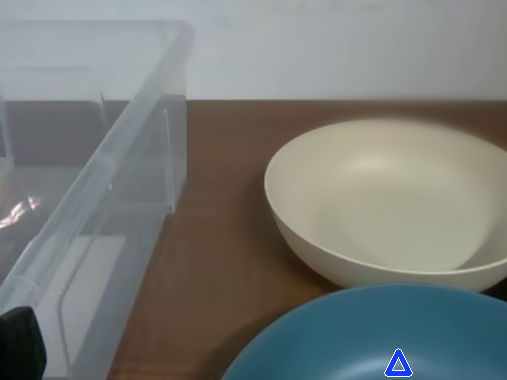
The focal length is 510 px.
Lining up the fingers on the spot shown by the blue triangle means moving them 62 mm to the right and 150 mm down.
